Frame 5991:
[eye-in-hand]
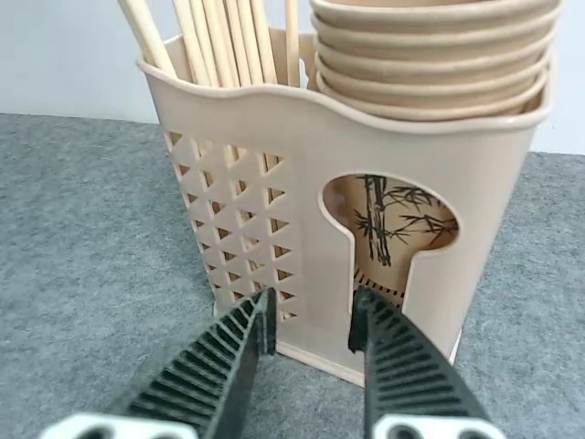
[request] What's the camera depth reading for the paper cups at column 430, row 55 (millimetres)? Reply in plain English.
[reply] The paper cups at column 430, row 55 sits 106 mm from the camera.
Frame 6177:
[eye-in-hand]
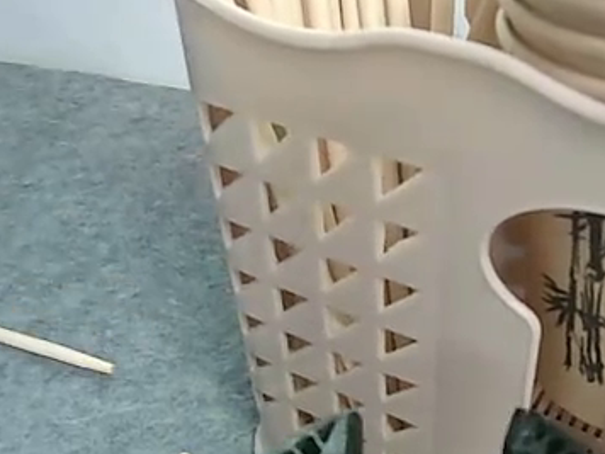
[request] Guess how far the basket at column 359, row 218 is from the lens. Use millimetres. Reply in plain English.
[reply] The distance between the lens and the basket at column 359, row 218 is 168 mm.
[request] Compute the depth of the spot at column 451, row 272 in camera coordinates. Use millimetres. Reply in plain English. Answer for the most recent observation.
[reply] The spot at column 451, row 272 has a depth from the camera of 160 mm.
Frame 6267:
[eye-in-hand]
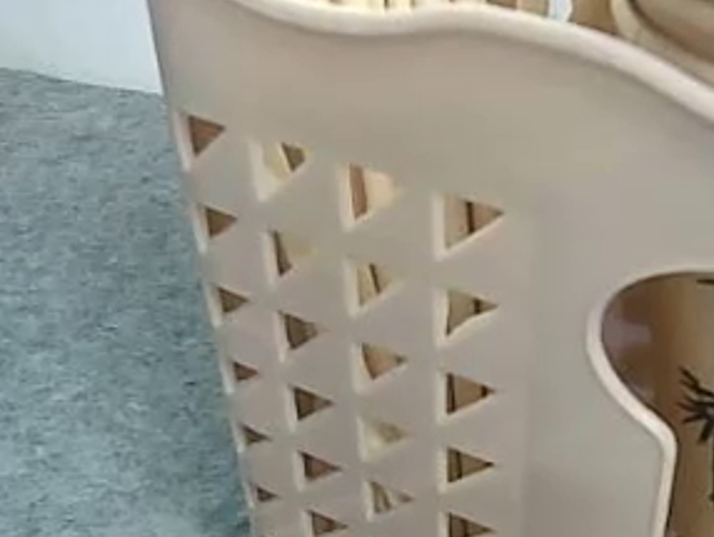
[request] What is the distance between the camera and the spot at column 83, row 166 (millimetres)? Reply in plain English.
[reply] Measured from the camera, the spot at column 83, row 166 is 443 mm away.
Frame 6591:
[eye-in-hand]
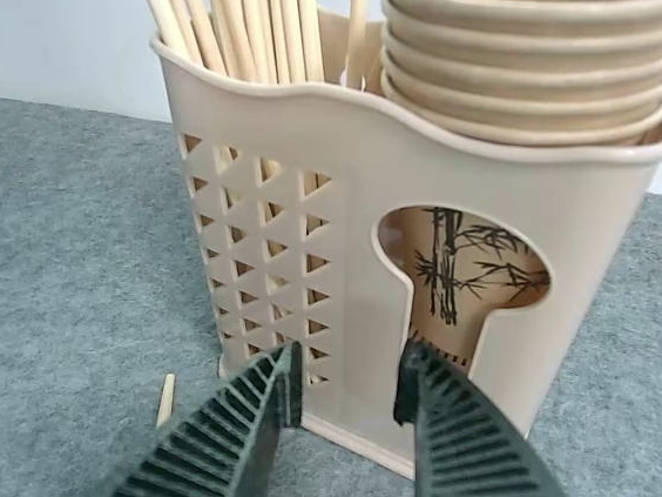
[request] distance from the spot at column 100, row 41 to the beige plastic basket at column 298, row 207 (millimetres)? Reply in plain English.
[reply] The real-world distance between the spot at column 100, row 41 and the beige plastic basket at column 298, row 207 is approximately 387 mm.
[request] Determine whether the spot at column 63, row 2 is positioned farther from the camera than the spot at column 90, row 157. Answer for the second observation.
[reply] yes
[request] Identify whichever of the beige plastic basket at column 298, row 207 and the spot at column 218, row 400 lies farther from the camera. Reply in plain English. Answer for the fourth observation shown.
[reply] Looking at the beige plastic basket at column 298, row 207 and the spot at column 218, row 400, the one further back is the beige plastic basket at column 298, row 207.
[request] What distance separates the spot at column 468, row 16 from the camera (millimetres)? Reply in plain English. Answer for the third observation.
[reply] The estimated depth of the spot at column 468, row 16 from the camera is 137 mm.
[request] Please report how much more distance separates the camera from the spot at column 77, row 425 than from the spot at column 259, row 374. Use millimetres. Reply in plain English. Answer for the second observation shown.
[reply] The depth of the spot at column 77, row 425 exceeds that of the spot at column 259, row 374 by 45 mm.
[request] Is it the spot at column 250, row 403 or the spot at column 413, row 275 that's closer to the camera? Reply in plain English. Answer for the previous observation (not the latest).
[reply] For the spot at column 250, row 403 versus the spot at column 413, row 275, closer to the camera is the spot at column 413, row 275.
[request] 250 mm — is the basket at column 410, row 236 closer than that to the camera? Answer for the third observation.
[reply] yes
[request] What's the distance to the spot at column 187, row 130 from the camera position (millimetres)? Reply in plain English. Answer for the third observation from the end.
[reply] The distance from the camera to the spot at column 187, row 130 is 452 mm.
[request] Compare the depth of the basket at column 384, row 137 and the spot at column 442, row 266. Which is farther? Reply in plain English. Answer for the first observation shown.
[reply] Of the basket at column 384, row 137 and the spot at column 442, row 266, the camera is farther from the spot at column 442, row 266.
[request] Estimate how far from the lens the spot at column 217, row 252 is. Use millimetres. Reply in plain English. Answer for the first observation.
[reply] The spot at column 217, row 252 appears at a camera distance of 211 mm.
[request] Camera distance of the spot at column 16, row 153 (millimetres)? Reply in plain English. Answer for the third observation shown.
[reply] The distance between the lens and the spot at column 16, row 153 is 452 mm.
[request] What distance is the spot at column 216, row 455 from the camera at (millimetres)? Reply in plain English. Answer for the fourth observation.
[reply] Along the camera's viewing axis, the spot at column 216, row 455 is 87 mm out.
